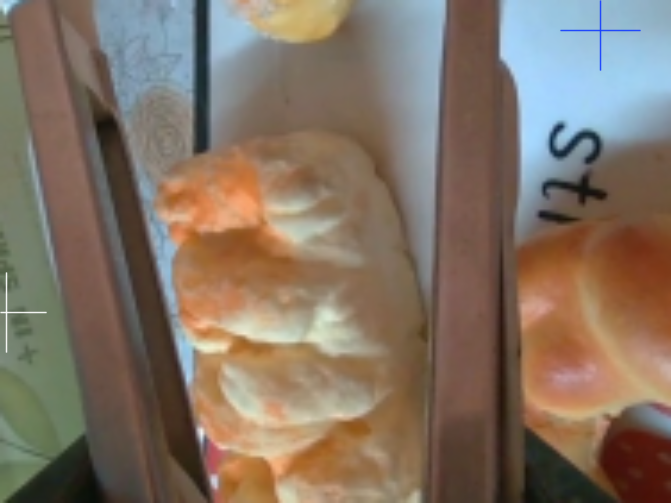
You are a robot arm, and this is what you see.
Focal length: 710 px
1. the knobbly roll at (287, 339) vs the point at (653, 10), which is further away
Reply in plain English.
Measured from the camera, the farther of the knobbly roll at (287, 339) and the point at (653, 10) is the knobbly roll at (287, 339).
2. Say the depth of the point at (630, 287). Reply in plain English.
The point at (630, 287) has a depth from the camera of 12.5 cm.
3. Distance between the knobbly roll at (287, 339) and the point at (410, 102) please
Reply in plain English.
In the real scene, the knobbly roll at (287, 339) and the point at (410, 102) are separated by 6.5 cm, point to point.
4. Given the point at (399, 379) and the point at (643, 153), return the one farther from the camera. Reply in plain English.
Checking the point at (399, 379) against the point at (643, 153), the farther from the camera turns out to be the point at (399, 379).
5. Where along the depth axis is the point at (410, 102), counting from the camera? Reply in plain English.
From where the picture was taken, the point at (410, 102) is about 17.3 cm away.
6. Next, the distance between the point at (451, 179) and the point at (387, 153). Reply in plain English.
Taking depth into account, the point at (451, 179) and the point at (387, 153) are 10.2 cm apart.
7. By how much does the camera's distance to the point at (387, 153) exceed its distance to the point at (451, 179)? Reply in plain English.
Relative to the camera, the point at (387, 153) is deeper than the point at (451, 179) by 10.0 cm.
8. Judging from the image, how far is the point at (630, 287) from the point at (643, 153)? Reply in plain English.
The vector from the point at (630, 287) to the point at (643, 153) has a length of 3.5 cm.
